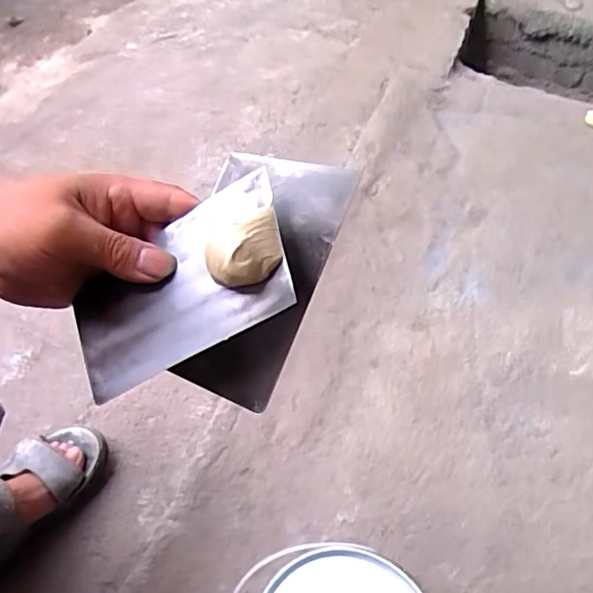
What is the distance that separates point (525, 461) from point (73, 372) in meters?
0.611

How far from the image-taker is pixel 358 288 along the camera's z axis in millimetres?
853

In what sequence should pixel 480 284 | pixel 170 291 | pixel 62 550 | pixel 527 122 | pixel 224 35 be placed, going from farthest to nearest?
pixel 224 35
pixel 527 122
pixel 480 284
pixel 62 550
pixel 170 291

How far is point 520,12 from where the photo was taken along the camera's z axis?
1.353 m

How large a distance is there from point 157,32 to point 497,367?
1201 millimetres

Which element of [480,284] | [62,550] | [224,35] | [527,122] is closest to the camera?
[62,550]

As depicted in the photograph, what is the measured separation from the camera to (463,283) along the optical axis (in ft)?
2.858

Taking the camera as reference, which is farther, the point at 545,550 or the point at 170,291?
the point at 545,550

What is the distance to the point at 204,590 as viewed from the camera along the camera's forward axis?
0.615 meters

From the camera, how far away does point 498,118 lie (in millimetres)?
1102

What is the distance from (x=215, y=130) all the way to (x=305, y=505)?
76.1 centimetres

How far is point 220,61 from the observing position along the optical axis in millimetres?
1275

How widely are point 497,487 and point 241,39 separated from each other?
41.21 inches

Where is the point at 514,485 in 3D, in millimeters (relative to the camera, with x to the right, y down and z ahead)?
(257, 226, 698)

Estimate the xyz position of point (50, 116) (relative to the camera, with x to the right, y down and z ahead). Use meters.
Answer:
(-0.568, -0.416, 1.279)

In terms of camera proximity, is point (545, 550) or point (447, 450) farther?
point (447, 450)

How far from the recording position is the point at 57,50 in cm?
150.7

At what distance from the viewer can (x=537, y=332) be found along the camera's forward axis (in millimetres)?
826

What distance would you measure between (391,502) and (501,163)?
2.001 feet

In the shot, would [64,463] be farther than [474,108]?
No

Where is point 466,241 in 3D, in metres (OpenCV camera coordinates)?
(0.261, -0.084, 0.921)

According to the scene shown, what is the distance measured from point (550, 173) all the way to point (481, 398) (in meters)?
0.431

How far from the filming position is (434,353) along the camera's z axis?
0.812m
